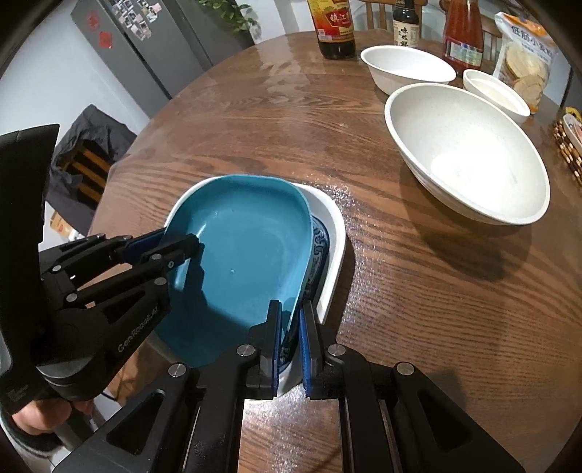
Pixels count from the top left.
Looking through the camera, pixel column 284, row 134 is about 20.3 centimeters away.
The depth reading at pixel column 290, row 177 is 18.5 centimeters.
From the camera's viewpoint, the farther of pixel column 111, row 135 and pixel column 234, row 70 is pixel column 111, row 135.
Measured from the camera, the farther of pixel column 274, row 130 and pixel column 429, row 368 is pixel column 274, row 130.
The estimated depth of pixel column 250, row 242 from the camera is 15.4 centimeters.
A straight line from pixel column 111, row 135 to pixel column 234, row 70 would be 69.1 centimeters long.
